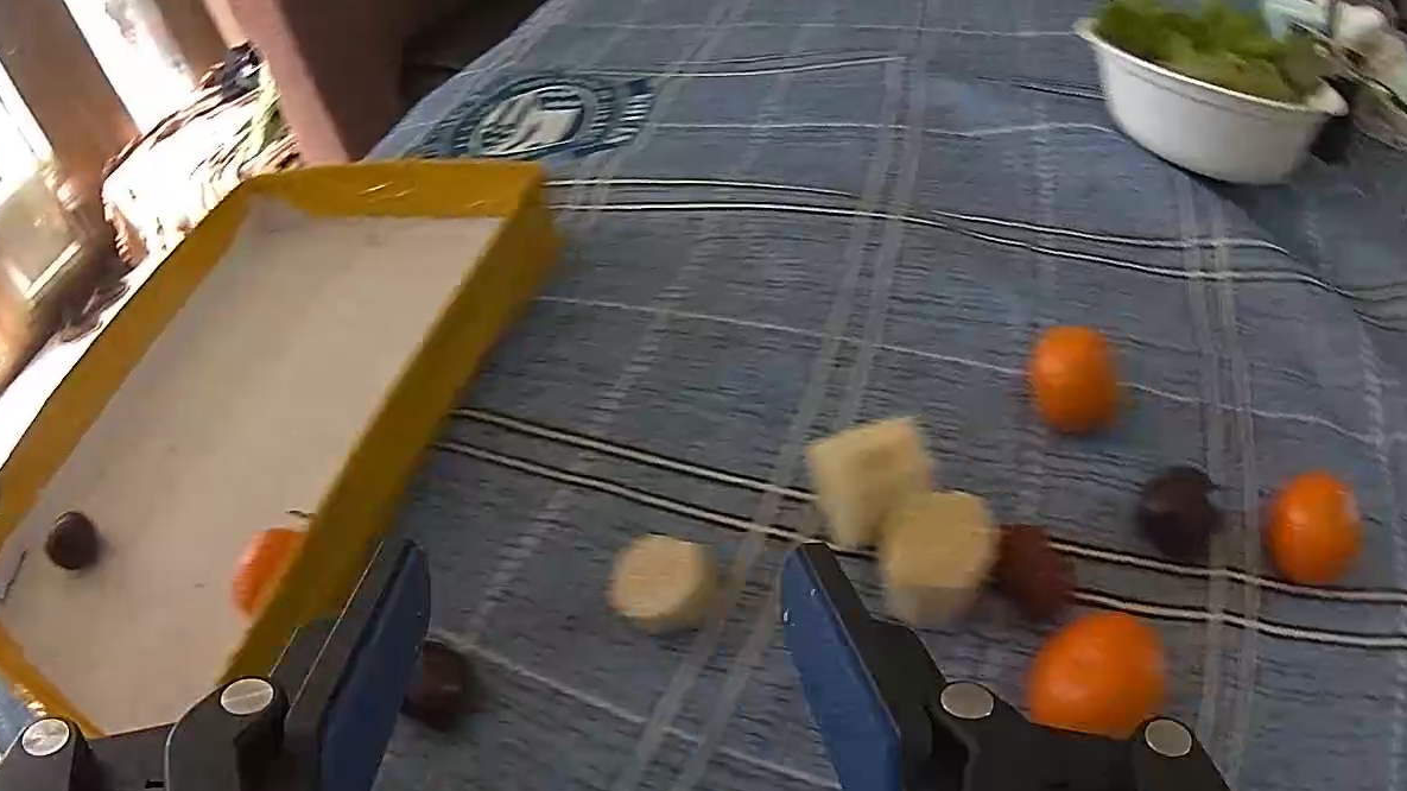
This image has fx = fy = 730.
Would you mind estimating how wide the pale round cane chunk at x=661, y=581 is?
around 3.1 centimetres
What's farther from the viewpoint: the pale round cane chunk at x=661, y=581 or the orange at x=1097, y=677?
the pale round cane chunk
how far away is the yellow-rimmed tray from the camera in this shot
around 34.5 centimetres
